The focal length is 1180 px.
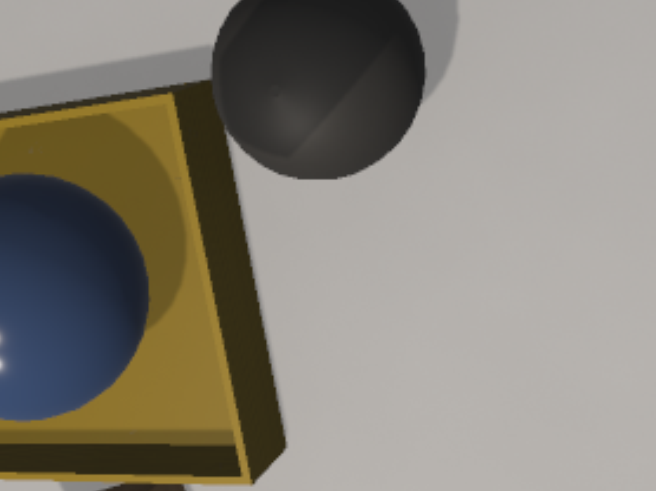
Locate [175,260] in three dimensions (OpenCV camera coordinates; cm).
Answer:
(-3.7, 0.4, 28.4)

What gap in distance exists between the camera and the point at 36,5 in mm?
282

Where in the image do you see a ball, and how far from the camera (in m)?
(24, 296), 0.240 m

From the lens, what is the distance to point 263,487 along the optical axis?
0.296 m

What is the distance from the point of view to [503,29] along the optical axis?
24.4cm

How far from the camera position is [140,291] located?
10.28 inches

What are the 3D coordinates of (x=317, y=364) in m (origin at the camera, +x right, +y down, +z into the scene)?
(-0.003, 0.028, 0.281)

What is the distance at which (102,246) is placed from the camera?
252 mm

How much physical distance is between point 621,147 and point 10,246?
4.96 inches

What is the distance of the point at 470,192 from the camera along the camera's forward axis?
0.839ft

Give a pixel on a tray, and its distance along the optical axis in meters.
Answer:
(175,352), 0.291 meters

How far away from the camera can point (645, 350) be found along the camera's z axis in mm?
252

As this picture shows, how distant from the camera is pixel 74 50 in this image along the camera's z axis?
0.923 ft
